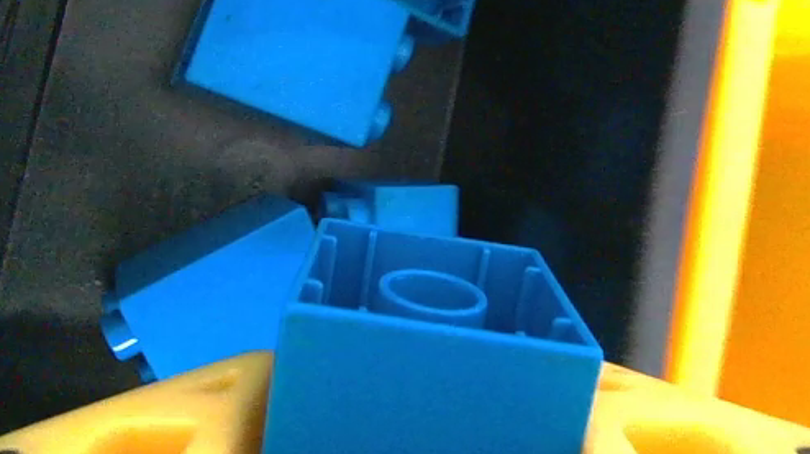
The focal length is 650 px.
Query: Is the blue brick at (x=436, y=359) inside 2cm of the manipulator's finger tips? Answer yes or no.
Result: No
